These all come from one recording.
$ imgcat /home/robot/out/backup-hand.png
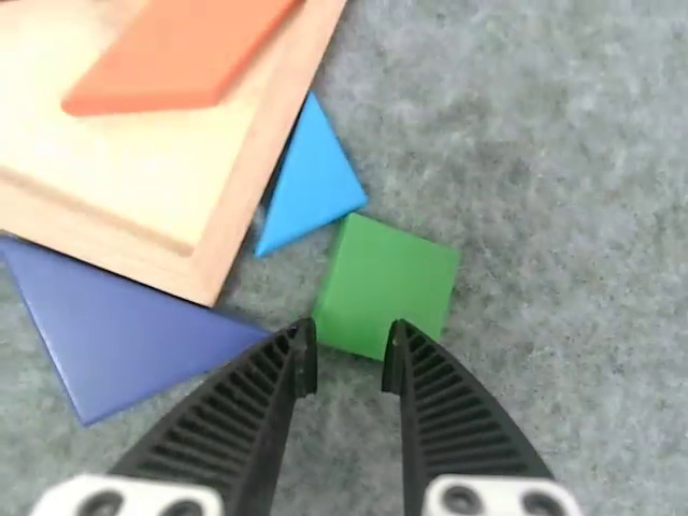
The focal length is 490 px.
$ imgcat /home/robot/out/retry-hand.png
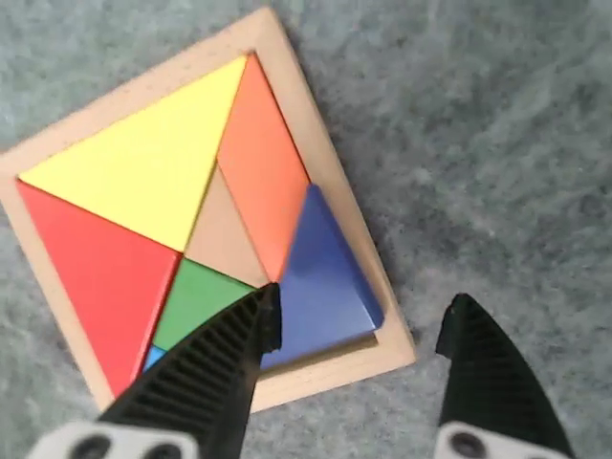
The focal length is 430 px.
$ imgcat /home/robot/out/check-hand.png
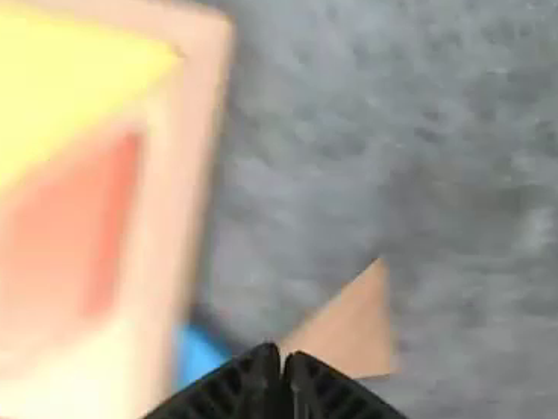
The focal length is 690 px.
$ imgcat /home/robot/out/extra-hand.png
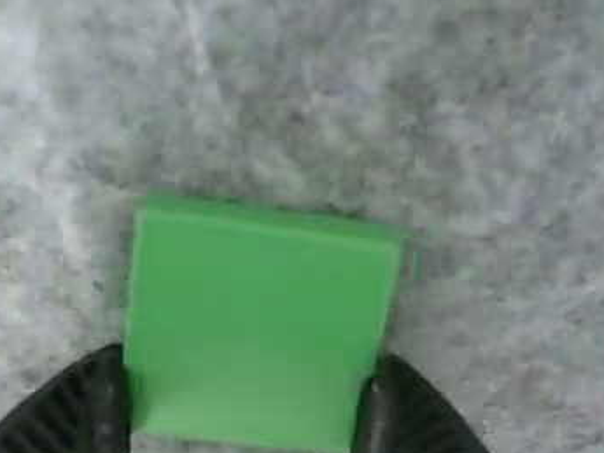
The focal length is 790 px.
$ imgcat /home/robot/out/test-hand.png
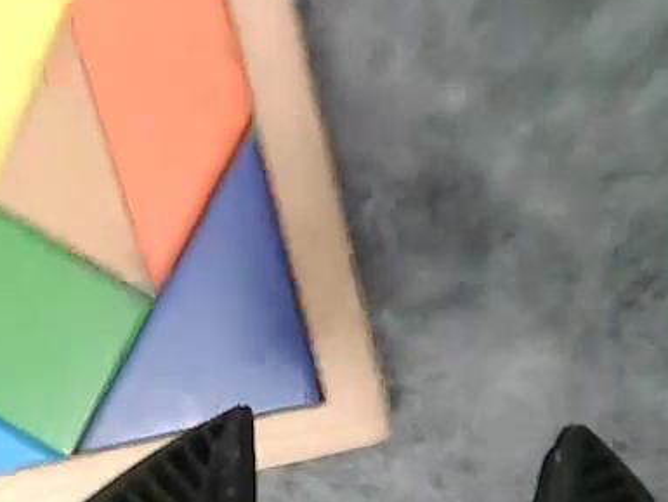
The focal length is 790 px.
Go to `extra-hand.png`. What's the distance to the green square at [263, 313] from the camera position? Looks like 11.1 cm.
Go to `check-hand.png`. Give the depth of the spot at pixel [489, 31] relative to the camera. I'd say 17.4 cm.
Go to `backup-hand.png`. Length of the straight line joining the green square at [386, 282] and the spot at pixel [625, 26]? Roughly 13.3 cm.
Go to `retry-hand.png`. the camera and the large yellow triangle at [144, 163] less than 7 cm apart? No
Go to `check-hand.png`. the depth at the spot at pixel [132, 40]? 17.1 cm or so.
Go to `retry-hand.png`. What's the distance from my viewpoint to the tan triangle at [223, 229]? 15.1 cm, roughly.
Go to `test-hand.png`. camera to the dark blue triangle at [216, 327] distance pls 14.7 cm.
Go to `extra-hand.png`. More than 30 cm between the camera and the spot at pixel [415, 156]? No
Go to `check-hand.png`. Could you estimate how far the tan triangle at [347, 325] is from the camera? It's about 18.0 cm away.
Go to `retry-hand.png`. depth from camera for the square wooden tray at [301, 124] The depth is 13.9 cm.
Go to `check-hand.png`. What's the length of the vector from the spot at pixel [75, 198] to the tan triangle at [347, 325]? 7.7 cm or so.
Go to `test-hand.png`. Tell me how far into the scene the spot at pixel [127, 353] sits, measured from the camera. Its depth is about 14.8 cm.
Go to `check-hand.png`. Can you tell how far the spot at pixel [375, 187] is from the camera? That's 17.7 cm.
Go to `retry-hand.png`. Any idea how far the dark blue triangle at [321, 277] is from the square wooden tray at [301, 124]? ~5.1 cm
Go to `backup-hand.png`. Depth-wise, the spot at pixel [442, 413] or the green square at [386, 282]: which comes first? That's the spot at pixel [442, 413].
